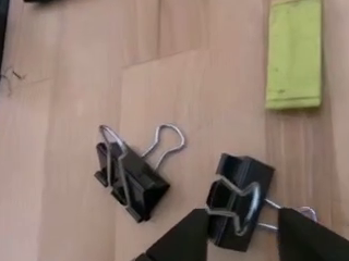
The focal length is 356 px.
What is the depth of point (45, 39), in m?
0.198
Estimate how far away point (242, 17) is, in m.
0.150
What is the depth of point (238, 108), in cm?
14.3
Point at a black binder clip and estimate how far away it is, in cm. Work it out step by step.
Position in the image: (237, 200)
Edges: (236, 251), (251, 158)
Apparent span = sqrt((251 - 236)^2 + (251 - 158)^2) = 94 px
True span ≈ 3.4 cm
Depth = focal length * true span / apparent span = 356 * 3.4 / 94 = 12.9 cm
